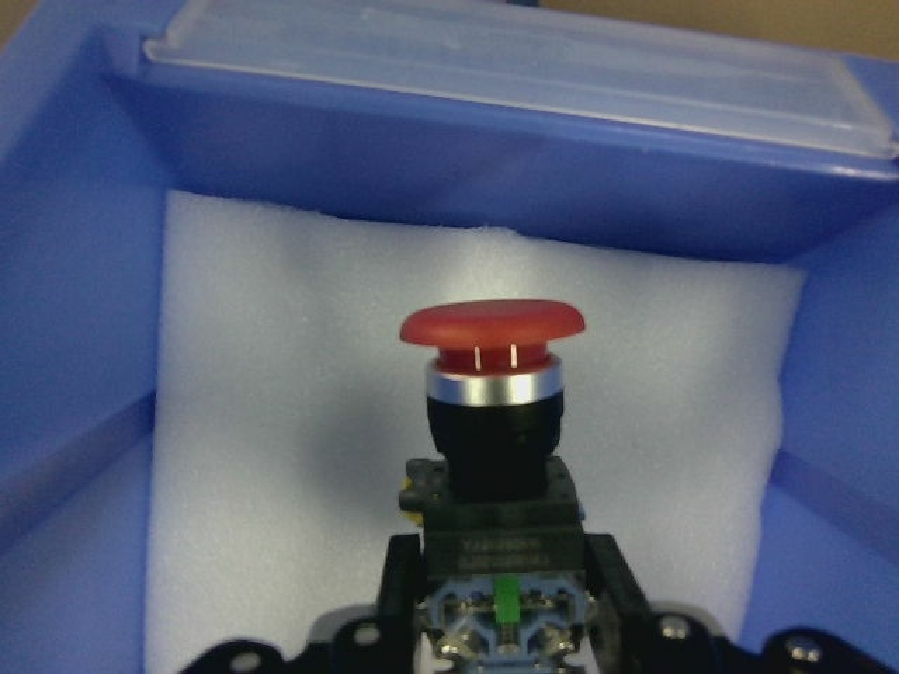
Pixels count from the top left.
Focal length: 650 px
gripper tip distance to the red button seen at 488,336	2.6 in
